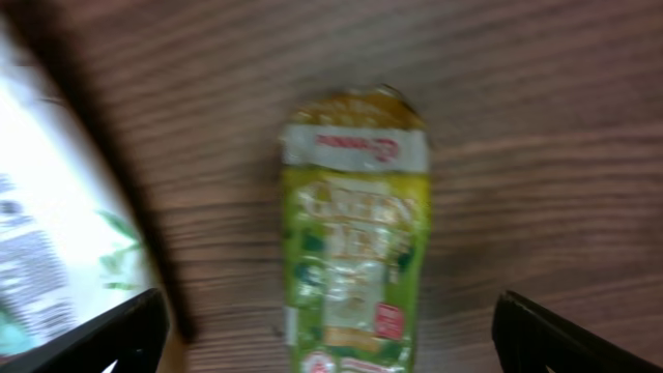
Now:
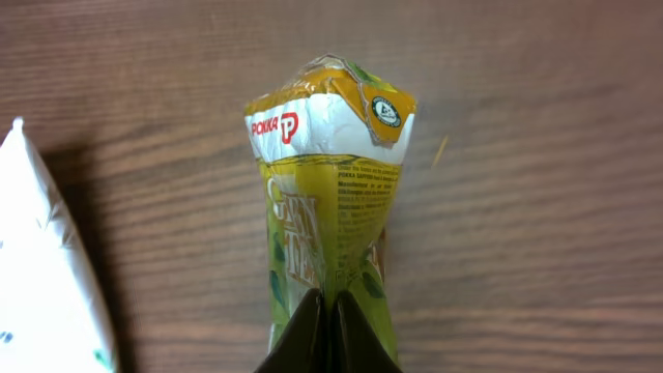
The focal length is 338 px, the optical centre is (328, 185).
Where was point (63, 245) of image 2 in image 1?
[38, 97]
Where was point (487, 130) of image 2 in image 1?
out of view
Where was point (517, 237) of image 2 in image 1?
[591, 42]
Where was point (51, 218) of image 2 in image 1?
[15, 64]
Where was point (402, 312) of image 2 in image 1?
[449, 148]
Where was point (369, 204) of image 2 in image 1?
moved
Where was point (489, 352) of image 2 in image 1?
[550, 183]
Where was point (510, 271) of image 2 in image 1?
[579, 87]
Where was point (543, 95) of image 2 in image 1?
out of view
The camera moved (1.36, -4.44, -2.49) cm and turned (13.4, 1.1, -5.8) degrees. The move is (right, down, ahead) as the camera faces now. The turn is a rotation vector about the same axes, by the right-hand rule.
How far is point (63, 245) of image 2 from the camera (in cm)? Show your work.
In image 1: (38, 97)
Lens distortion: small
Without the rotation = (38, 97) rotated by (-13.4, -1.1, 5.8) degrees = (45, 149)
Disparity in y = 149 − 245 = -96 px
Pixels from centre = 149 − 185 = -36 px
Depth = (focal length × move down − pixels from centre × move ahead) / disparity = (338 × (-4.44) − (-36) × (-2.49)) / (-96) = (-1500.72 − 89.64) / (-96) = -1590.36 / (-96) = 16.6 cm
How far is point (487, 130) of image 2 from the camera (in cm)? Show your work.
In image 1: out of view, so can't triangulate
Depth ≈ 18.7 cm
